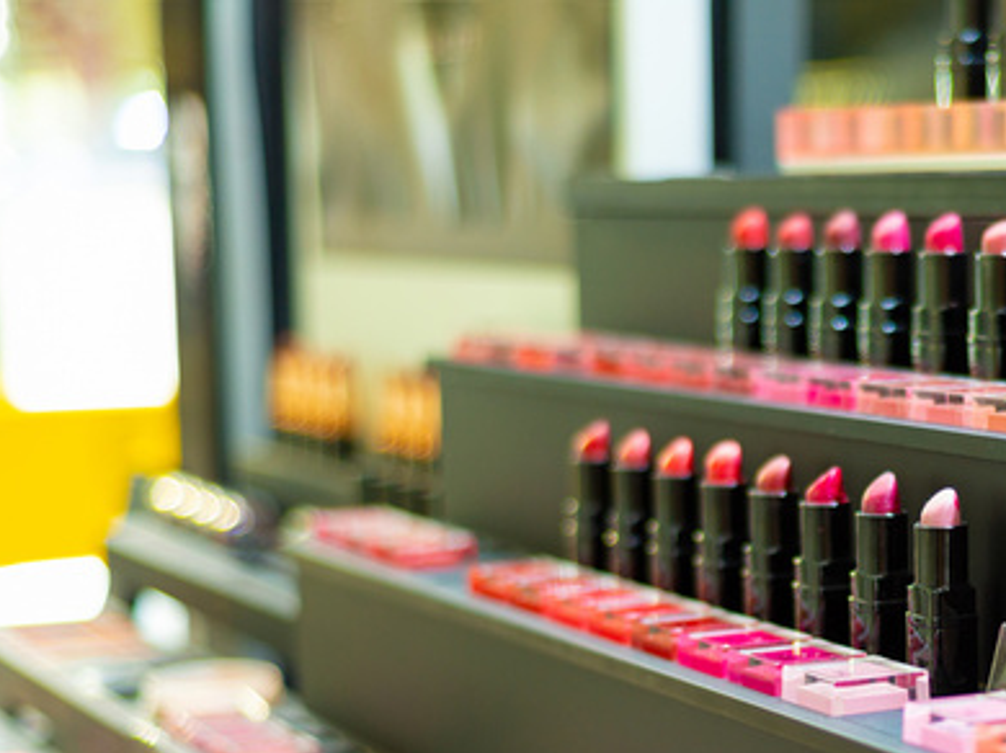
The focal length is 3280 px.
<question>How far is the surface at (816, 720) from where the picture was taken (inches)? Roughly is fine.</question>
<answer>49 in</answer>
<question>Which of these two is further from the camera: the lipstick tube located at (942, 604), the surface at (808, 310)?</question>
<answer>the surface at (808, 310)</answer>
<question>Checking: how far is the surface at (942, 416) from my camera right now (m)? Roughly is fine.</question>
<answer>1.30 m</answer>
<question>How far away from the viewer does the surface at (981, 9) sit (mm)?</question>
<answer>1388 mm</answer>
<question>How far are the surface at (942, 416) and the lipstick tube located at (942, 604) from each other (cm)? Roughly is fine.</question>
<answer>8 cm</answer>
